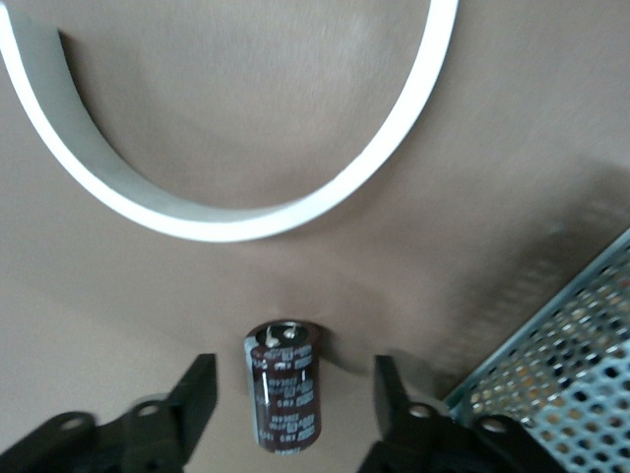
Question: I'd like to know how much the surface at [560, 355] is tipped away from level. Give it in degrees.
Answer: 83

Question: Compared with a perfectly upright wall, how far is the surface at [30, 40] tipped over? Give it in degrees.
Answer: 5

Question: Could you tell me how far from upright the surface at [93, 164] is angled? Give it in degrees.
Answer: 0

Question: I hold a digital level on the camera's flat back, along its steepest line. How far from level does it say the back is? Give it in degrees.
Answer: 19

